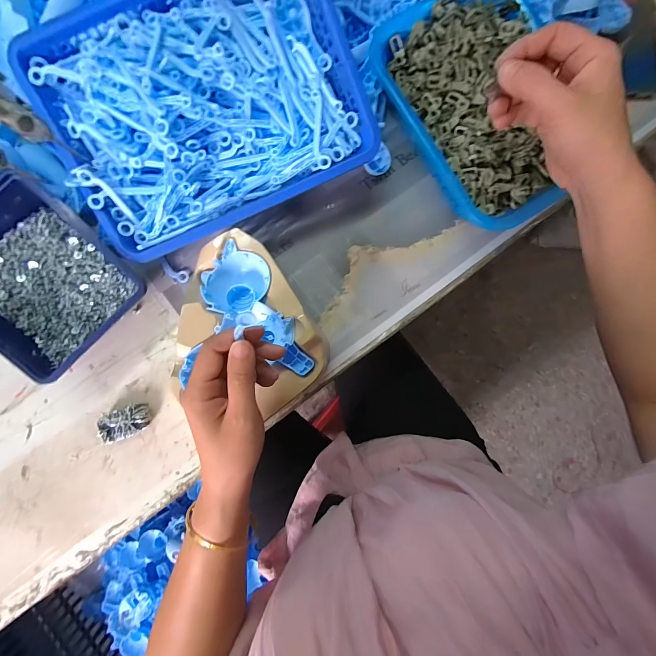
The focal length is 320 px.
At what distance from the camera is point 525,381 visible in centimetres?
108.5

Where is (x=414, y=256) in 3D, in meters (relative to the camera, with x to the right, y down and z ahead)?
(0.106, -0.086, 0.388)

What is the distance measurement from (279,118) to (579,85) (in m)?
0.261

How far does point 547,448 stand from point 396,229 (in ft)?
3.621

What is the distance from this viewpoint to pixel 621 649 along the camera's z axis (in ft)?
0.444

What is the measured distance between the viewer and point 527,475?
1065 mm

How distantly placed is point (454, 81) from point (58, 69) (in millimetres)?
391

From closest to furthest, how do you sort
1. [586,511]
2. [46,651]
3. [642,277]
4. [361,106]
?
[586,511]
[642,277]
[361,106]
[46,651]

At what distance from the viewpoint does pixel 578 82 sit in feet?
0.790

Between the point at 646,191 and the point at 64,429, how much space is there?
590mm

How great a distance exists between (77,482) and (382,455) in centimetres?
36.8

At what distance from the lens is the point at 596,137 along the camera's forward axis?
0.237m

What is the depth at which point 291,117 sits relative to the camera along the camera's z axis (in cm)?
33.3

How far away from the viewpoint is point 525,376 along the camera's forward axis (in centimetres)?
108.2

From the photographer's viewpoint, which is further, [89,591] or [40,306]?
[89,591]

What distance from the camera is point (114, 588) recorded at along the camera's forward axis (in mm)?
843

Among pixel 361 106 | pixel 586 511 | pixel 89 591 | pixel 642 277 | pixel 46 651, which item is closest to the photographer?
pixel 586 511

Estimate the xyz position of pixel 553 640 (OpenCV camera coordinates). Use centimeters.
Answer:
(10.6, 14.8, 14.6)

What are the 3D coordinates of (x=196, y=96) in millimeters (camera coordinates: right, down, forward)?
(-128, -225, 314)

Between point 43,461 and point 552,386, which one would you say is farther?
point 552,386

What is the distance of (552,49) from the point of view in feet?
0.812

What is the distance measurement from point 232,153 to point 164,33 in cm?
10.9

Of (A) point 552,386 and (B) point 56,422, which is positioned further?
(A) point 552,386
